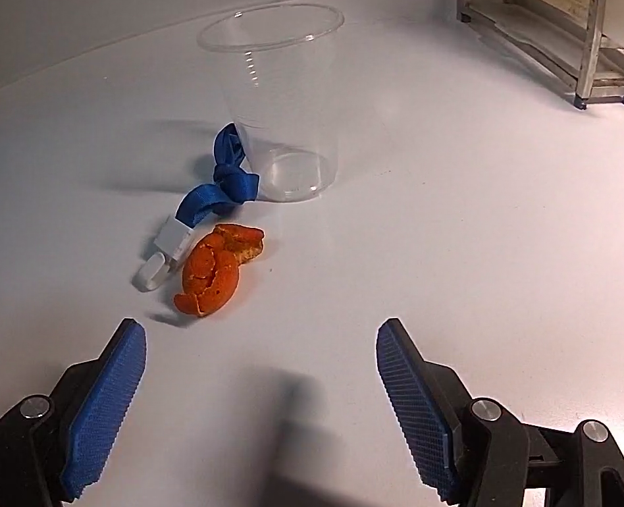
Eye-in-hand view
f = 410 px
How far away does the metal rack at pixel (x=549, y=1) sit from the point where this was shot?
About 0.254 metres
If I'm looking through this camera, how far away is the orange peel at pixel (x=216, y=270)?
About 0.169 metres
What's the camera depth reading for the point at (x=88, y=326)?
About 0.175 metres
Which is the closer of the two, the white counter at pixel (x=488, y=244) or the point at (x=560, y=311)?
The point at (x=560, y=311)
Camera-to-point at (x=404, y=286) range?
About 0.177 metres
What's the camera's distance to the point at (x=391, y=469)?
About 0.126 metres
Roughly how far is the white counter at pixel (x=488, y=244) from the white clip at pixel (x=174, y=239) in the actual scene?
About 0.153 metres
